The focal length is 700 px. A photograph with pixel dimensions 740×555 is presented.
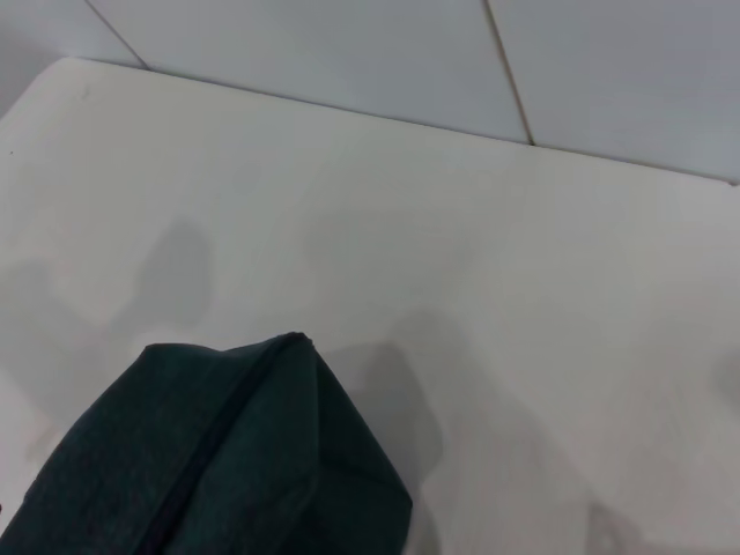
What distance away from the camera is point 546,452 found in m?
0.327

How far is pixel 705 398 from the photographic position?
31.3 centimetres

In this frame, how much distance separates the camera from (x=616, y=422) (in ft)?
1.057

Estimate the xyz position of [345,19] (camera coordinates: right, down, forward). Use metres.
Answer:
(-0.018, -0.142, 0.382)

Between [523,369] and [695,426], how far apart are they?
8.1 centimetres

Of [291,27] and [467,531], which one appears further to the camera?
[291,27]

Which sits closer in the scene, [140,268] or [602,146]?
[602,146]

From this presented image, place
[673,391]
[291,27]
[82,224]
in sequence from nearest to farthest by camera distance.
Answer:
[673,391]
[291,27]
[82,224]

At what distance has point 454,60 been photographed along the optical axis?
14.48 inches

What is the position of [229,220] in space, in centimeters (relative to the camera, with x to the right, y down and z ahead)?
(-10.4, -4.2, 49.2)

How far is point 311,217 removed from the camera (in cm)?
46.1

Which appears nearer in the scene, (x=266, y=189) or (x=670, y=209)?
(x=670, y=209)

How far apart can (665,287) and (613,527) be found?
0.118 m

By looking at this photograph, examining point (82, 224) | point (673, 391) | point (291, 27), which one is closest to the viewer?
point (673, 391)

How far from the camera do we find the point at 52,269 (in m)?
0.539

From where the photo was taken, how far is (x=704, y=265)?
13.43 inches

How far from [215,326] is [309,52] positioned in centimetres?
18.2

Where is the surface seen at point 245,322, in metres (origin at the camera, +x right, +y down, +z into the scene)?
(-0.083, 0.026, 0.439)

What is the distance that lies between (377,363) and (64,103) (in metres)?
0.452

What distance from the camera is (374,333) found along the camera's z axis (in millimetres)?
398

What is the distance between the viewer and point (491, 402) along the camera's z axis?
349 mm

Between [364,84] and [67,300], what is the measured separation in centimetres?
26.9

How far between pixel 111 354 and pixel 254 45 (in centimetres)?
22.6
